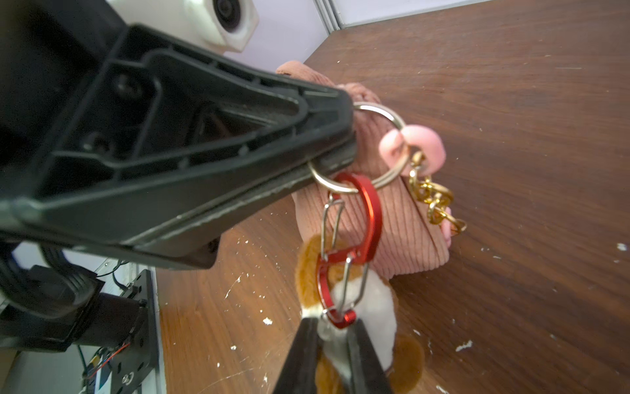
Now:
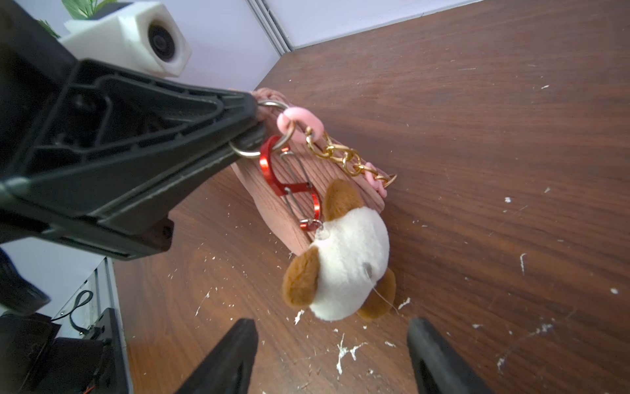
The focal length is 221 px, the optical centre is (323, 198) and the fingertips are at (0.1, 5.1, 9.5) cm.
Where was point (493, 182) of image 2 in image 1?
[600, 220]
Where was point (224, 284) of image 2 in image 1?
[256, 272]
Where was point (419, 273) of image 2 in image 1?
[487, 314]
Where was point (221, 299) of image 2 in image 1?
[251, 287]
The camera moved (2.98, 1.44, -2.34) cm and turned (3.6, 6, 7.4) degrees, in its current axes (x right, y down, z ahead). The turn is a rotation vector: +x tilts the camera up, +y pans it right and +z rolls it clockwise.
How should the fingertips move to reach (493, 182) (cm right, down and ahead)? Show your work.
In image 1: (600, 220)
Lens distortion: small
Without the rotation = (600, 220) rotated by (-3.6, -6, -7.4) degrees = (549, 200)
Parallax in x = 549 - 493 = 56 px
Pixels from centre = 549 - 323 = 226 px
Depth = (focal length × move right - pixels from centre × move ahead) / parallax = (221 × 2.98 - 226 × (-2.34)) / 56 = (658.58 - (-528.84)) / 56 = 1187.42 / 56 = 21.2 cm
Right of the camera = (x - centre x) × depth / focal length = (493 - 323) × 21.2 / 221 = 16.3 cm
Down from the camera = (y - centre y) × depth / focal length = (182 - 198) × 21.2 / 221 = -1.5 cm
From the fingertips = (right, down, depth) - fingertips = (16.3, -1.5, 21.2) - (0.1, 5.1, 9.5) = (16.2, -6.6, 11.7) cm
Between the fingers? no
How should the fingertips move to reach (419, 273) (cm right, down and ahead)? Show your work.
In image 1: (487, 314)
Lens distortion: small
Without the rotation = (487, 314) rotated by (-3.6, -6, -7.4) degrees = (471, 303)
Parallax in x = 471 - 419 = 52 px
Pixels from centre = 471 - 323 = 148 px
Depth = (focal length × move right - pixels from centre × move ahead) / parallax = (221 × 2.98 - 148 × (-2.34)) / 52 = (658.58 - (-346.32)) / 52 = 1004.9 / 52 = 19.3 cm
Right of the camera ≈ 8.3 cm
Down from the camera ≈ 6.1 cm
From the fingertips = (right, down, depth) - fingertips = (8.3, 6.1, 19.3) - (0.1, 5.1, 9.5) = (8.2, 1.0, 9.8) cm
Between the fingers? no
